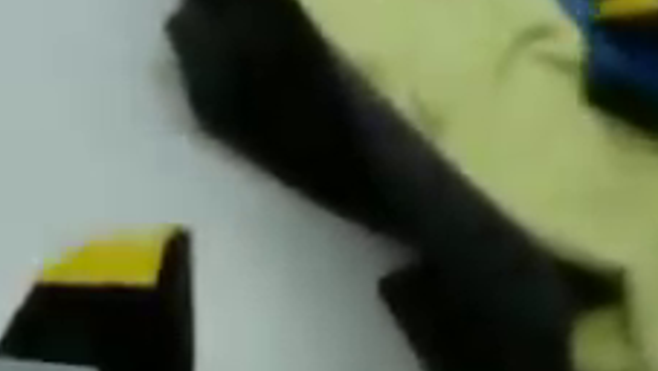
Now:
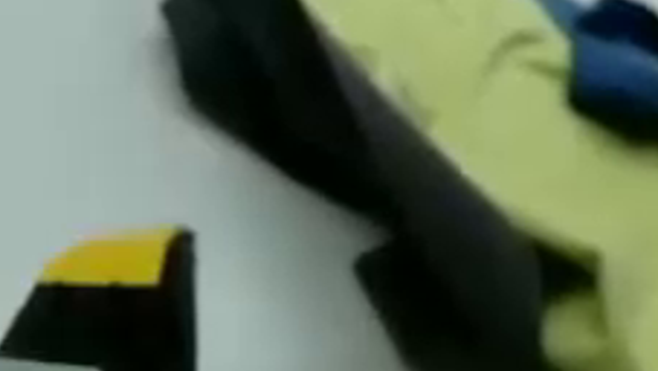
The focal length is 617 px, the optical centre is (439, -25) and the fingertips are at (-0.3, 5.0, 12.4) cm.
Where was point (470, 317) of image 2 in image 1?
[495, 333]
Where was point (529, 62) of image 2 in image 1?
[542, 57]
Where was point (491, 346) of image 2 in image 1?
[518, 362]
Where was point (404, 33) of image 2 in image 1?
[413, 35]
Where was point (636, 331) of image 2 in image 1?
out of view
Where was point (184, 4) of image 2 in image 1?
[188, 20]
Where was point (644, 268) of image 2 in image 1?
out of view
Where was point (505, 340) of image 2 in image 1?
[532, 356]
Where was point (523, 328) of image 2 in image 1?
[550, 344]
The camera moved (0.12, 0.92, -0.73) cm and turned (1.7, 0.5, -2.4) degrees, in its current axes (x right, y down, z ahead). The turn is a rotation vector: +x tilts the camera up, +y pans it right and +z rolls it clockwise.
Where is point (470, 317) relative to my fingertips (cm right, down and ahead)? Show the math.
Same point in image 1: (495, 333)
Lens distortion: too large to triangulate
Estimated depth ≈ 16.0 cm
Right of the camera ≈ 0.9 cm
Down from the camera ≈ 10.0 cm
Offset = (right, down, depth) - fingertips = (0.9, 10.0, 16.0) - (-0.3, 5.0, 12.4) = (1.2, 5.0, 3.6) cm
Would the fingertips close on that exact spot? no
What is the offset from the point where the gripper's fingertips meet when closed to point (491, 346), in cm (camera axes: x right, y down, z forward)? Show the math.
Same point in image 1: (518, 362)
Lens distortion: too large to triangulate
Estimated depth ≈ 15.5 cm
Right of the camera ≈ 1.5 cm
Down from the camera ≈ 10.8 cm
Offset = (right, down, depth) - fingertips = (1.5, 10.8, 15.5) - (-0.3, 5.0, 12.4) = (1.8, 5.8, 3.1) cm
Would the fingertips close on that exact spot? no
